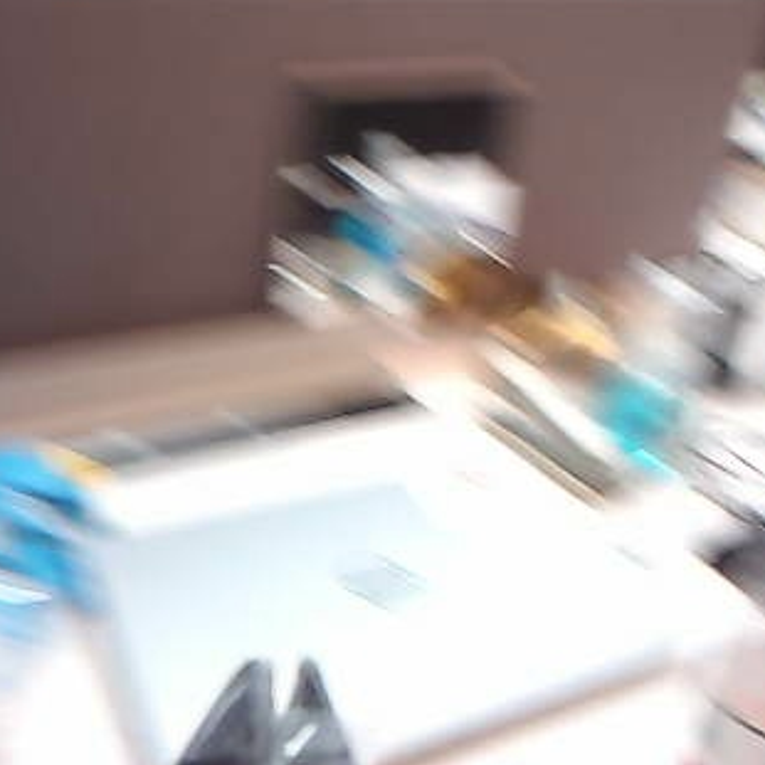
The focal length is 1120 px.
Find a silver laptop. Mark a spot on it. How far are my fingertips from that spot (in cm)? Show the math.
Where the fingertips would meet: pixel (279, 706), depth: about 9.5 cm
Silver laptop: pixel (447, 635), depth: about 65.4 cm
Ahead = object depth - fingertip depth = 65.4 - 9.5 = 55.9 cm
Right of the fingertips: about 4.4 cm
Down from the fingertips: about 18.3 cm
Distance = sqrt(ahead^2 + right^2 + down^2) = sqrt(55.9^2 + 4.4^2 + 18.3^2) = 59.0 cm
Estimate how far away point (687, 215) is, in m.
1.199
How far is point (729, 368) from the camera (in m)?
1.015
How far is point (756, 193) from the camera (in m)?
1.444
